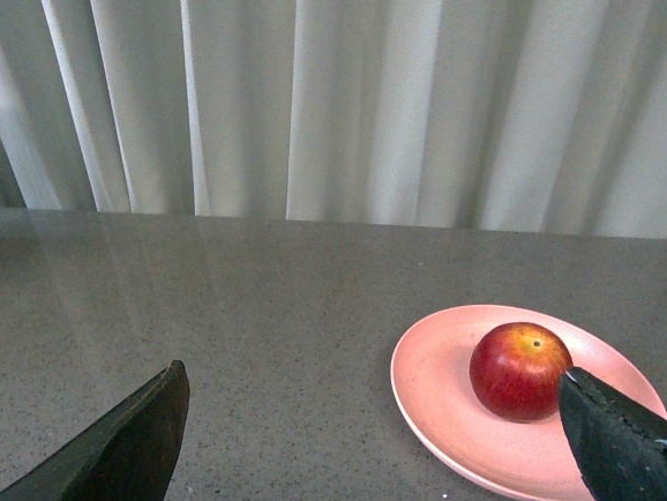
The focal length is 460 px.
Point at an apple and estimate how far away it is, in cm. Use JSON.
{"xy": [518, 368], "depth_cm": 35.5}
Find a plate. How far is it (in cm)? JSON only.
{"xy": [443, 404], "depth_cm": 40.4}
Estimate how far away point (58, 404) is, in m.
0.410
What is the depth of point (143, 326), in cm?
51.0
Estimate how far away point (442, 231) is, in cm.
71.8
